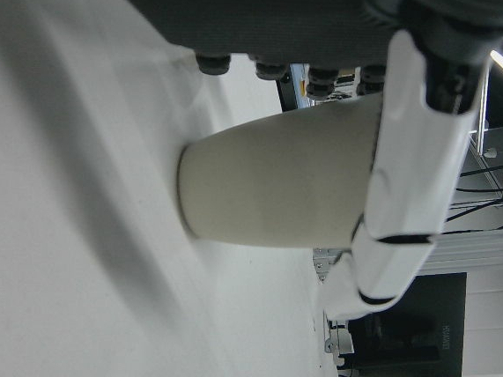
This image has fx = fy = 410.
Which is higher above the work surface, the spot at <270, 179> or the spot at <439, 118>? the spot at <439, 118>
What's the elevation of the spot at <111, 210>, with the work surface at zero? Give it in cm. 0.0 cm
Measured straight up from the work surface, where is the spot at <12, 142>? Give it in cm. 0.0 cm
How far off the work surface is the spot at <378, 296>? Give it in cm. 8.8 cm
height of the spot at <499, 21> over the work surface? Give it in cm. 11.0 cm
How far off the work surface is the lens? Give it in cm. 8.6 cm
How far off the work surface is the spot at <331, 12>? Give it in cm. 8.5 cm
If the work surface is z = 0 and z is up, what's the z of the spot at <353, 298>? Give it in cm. 8.2 cm
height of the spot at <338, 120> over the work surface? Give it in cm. 8.2 cm
